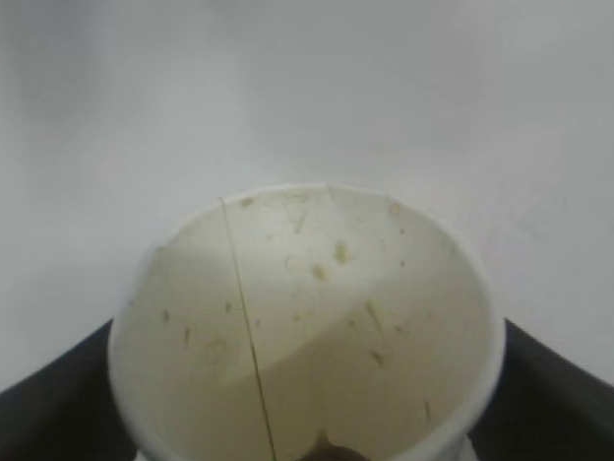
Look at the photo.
The spot at pixel 240,112 sits 17.4 cm from the camera.
Depth-wise, of the spot at pixel 48,380 and the spot at pixel 157,197, the nearer is the spot at pixel 48,380.
The distance between the lens and the spot at pixel 50,229 is 21.2 cm.
The spot at pixel 15,214 and the spot at pixel 522,314 differ in depth, and the closer of them is the spot at pixel 522,314.
